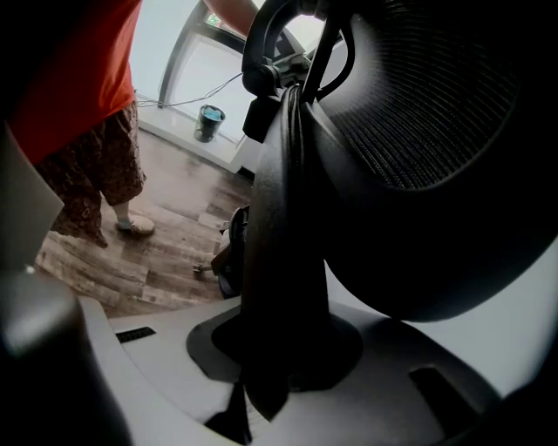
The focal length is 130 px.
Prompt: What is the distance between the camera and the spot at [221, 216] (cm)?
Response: Around 105.0 centimeters.

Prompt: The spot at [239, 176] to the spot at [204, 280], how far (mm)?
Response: Just about 1043 millimeters.

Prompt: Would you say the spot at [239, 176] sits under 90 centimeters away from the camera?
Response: Nope.

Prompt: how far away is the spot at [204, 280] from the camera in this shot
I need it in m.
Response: The camera is 0.800 meters from the spot at [204, 280].

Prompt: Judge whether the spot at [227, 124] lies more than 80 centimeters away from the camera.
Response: Yep.

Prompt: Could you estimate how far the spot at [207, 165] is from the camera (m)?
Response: It's 1.104 meters away.

